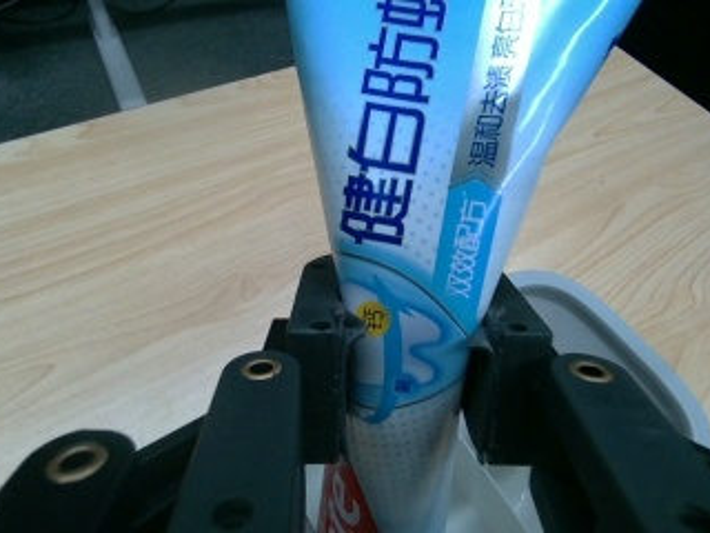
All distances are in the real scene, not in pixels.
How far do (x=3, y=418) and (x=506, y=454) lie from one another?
0.788 feet

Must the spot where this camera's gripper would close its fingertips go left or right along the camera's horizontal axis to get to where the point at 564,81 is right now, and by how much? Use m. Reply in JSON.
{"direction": "right", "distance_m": 0.023}

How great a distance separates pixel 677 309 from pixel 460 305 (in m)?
0.279

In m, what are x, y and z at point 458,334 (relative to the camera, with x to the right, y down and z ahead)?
(0.018, 0.012, 0.082)

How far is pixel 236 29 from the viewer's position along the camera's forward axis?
1505 mm

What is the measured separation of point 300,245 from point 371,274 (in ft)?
0.712

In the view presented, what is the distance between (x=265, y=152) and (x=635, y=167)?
0.906ft

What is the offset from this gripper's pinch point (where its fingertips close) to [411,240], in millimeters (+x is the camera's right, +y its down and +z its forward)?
(1, -12, -35)

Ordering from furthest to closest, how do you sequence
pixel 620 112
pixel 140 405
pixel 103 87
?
pixel 103 87 → pixel 620 112 → pixel 140 405

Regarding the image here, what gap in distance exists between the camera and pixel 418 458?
88 mm

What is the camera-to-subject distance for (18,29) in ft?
4.560

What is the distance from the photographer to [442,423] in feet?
0.286

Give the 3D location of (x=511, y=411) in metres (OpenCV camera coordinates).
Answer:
(0.026, 0.024, 0.081)

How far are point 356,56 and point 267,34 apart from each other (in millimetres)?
1619

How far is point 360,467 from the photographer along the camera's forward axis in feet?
0.294

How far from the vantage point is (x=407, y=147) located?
0.245ft

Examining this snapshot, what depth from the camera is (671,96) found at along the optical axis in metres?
0.418

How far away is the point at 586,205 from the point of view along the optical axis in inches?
13.20

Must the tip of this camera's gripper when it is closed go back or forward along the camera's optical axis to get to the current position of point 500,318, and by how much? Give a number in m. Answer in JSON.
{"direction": "back", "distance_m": 0.030}

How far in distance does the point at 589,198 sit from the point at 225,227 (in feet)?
0.819

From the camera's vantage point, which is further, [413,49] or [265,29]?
[265,29]

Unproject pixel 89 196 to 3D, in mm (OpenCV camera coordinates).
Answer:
(-167, -44, 300)

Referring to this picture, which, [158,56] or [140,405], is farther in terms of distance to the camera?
[158,56]

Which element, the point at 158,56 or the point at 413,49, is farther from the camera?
the point at 158,56

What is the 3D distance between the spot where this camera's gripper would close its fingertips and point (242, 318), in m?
0.167

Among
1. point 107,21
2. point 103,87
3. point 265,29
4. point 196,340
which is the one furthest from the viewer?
point 265,29

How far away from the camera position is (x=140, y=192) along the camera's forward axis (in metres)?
0.306
